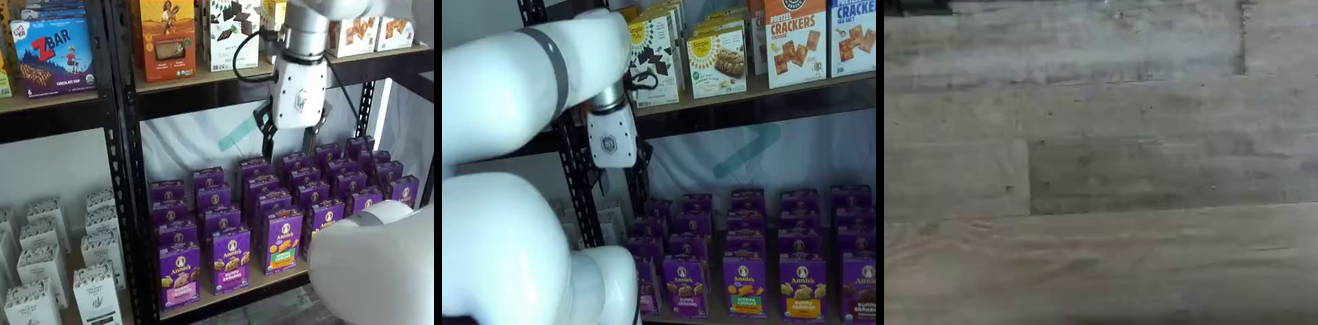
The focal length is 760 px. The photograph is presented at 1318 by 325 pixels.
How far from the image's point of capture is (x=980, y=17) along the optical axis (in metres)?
0.866

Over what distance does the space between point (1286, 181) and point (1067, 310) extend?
0.901 feet

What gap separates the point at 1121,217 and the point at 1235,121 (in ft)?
0.534

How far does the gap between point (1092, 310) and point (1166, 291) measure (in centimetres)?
8.2

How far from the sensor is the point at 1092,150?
83.6cm

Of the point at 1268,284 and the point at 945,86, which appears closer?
the point at 1268,284

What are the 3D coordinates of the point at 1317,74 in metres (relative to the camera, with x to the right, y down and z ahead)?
(0.233, -0.094, 0.815)

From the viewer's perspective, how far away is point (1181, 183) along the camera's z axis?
0.822 meters

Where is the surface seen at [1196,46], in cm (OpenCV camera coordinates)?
(10.5, -12.7, 83.3)

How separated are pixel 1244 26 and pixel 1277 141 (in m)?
0.130

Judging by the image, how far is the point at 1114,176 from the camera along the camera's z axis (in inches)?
32.73

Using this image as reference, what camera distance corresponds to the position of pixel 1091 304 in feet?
2.700

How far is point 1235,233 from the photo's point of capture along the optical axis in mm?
810

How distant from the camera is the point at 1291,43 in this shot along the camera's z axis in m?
0.821

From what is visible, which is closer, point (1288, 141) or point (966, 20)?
point (1288, 141)

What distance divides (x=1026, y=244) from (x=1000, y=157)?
0.330 feet

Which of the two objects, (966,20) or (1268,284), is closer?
(1268,284)

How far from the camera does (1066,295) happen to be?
0.827m

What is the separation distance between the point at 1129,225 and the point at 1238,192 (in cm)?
12.3

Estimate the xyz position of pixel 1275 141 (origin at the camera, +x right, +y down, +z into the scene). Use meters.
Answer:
(0.188, -0.023, 0.814)

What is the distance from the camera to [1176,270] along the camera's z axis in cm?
81.5
